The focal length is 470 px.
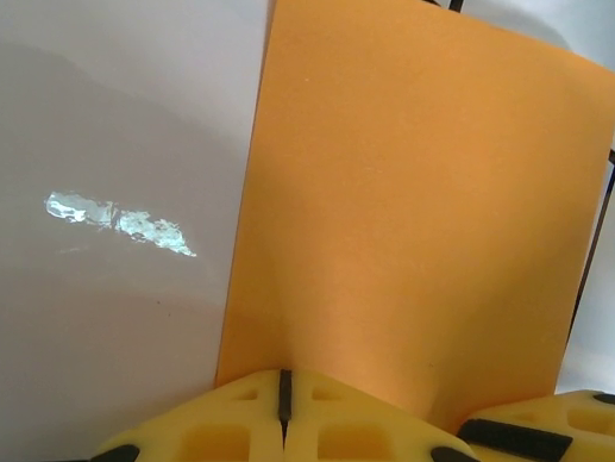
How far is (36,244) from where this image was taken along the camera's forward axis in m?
0.064

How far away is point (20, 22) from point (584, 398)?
14.4 centimetres

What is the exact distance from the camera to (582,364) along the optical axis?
0.181 m

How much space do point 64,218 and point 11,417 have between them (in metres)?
0.030

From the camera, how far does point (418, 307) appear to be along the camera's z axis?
11.4 centimetres

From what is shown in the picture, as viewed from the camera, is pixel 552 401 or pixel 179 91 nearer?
pixel 179 91

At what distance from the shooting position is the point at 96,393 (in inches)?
2.88

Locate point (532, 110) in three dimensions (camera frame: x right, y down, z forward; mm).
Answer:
(59, -32, 127)

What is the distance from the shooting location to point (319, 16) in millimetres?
84

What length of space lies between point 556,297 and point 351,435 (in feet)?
0.337

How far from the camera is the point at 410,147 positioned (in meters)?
0.104

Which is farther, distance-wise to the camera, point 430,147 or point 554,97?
point 554,97

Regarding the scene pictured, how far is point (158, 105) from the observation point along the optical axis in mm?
71

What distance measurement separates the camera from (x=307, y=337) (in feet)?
0.314

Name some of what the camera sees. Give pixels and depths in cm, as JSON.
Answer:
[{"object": "paper", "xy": [422, 195], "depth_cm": 10.9}]

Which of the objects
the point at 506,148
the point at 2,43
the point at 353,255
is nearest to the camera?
the point at 2,43

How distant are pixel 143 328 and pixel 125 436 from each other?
0.66 inches

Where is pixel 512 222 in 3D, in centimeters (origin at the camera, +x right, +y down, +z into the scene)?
(5.5, -0.2, 12.9)
